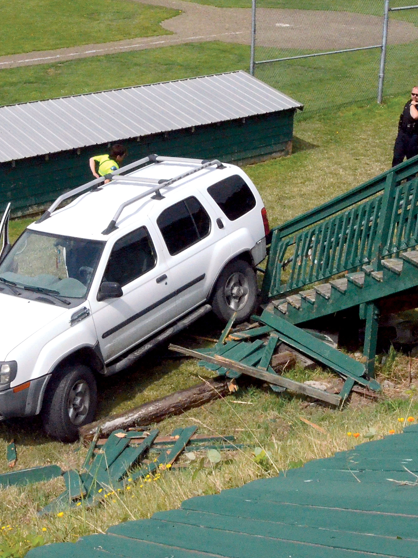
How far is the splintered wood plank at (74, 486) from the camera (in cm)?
639.8
